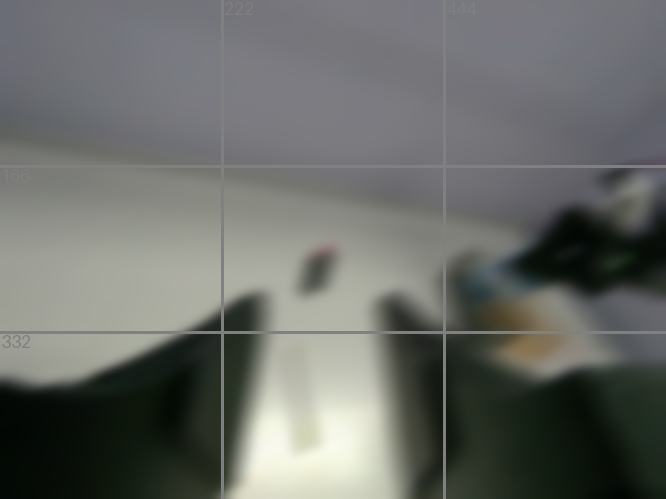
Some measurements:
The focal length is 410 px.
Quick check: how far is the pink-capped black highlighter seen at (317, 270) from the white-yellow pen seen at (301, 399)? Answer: 20 cm.
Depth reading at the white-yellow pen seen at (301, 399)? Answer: 47 cm.
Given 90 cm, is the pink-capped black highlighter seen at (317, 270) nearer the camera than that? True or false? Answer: True.
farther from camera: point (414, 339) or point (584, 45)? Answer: Point (584, 45).
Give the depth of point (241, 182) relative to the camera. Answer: 71 cm.
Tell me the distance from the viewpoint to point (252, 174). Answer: 76 cm.
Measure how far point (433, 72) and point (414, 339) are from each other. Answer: 68 cm.
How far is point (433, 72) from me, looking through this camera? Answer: 68 cm.
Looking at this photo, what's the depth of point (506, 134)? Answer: 81 cm.
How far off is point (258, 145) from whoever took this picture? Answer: 71 cm.
